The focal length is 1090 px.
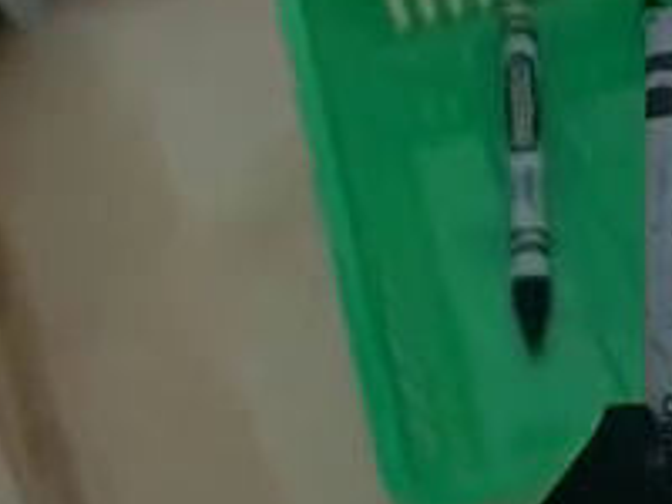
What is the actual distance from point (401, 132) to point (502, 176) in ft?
0.087

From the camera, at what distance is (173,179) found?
0.901 feet

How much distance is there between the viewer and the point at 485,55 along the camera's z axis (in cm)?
26.4

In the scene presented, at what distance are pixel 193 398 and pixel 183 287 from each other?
0.028m

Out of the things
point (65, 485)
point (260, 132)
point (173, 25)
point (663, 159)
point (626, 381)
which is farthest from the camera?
point (173, 25)

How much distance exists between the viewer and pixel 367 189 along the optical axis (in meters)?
0.209

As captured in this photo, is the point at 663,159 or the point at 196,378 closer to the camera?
the point at 663,159

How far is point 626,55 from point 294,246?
0.091 metres

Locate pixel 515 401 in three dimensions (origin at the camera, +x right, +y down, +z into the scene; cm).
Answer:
(3.7, 3.1, 22.1)

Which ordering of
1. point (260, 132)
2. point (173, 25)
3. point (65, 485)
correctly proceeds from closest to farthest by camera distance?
point (65, 485), point (260, 132), point (173, 25)

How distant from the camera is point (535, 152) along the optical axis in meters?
0.240

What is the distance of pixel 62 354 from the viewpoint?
258mm

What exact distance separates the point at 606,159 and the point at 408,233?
0.050 m

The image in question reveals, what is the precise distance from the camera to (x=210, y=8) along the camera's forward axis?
300 millimetres

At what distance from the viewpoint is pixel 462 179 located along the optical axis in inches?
9.84

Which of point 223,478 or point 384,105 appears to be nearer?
point 223,478

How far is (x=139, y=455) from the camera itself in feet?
0.789

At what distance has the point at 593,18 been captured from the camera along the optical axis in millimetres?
263

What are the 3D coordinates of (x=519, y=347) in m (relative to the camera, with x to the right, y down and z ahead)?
(0.038, 0.020, 0.226)

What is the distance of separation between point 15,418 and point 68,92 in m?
0.088

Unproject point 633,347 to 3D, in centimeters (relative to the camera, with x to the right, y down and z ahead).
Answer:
(6.1, 2.0, 21.9)

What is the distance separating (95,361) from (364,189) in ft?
0.271

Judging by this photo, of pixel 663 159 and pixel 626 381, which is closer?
pixel 663 159
